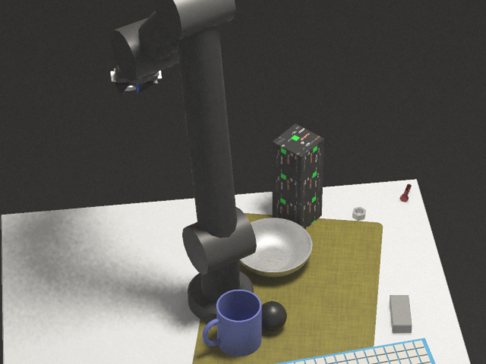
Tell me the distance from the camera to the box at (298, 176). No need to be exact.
3.3 m or so.

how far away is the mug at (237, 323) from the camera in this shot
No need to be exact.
The mug at (237, 323) sits about 3.1 m away.

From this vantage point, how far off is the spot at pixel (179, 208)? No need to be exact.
Close to 3.5 m.

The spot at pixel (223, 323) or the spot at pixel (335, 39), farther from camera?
The spot at pixel (335, 39) is farther.

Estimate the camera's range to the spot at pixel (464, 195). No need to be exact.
It's roughly 4.5 m from the lens.

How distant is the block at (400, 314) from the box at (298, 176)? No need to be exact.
Around 0.3 m, point to point.

